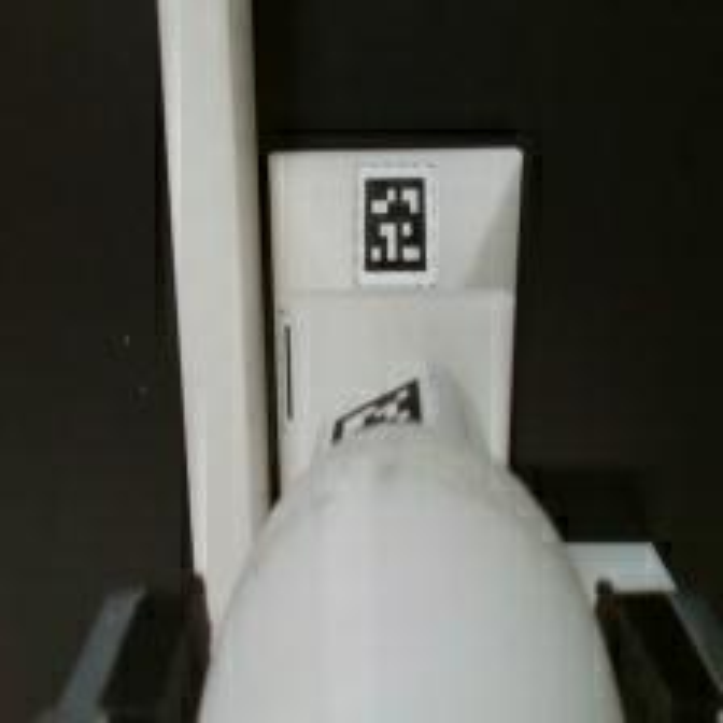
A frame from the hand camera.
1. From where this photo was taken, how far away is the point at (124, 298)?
Approx. 19.2 cm.
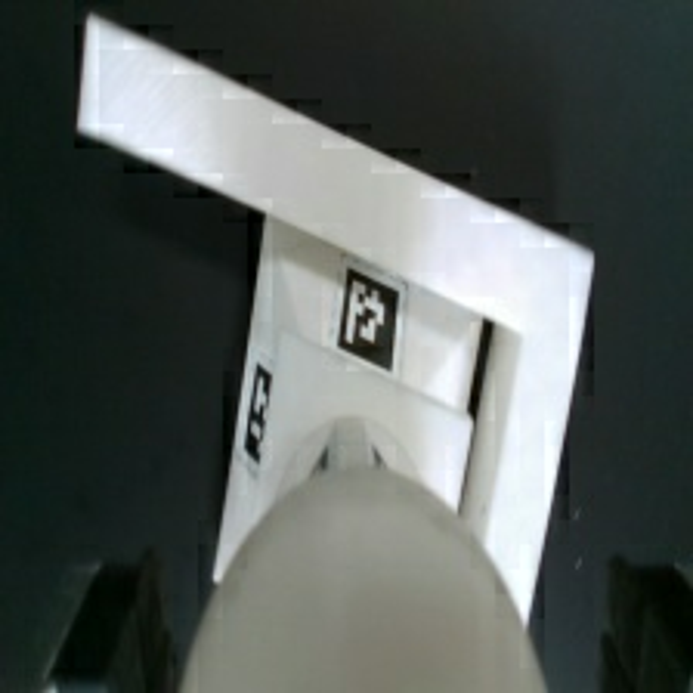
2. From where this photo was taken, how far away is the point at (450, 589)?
Approx. 7.1 cm.
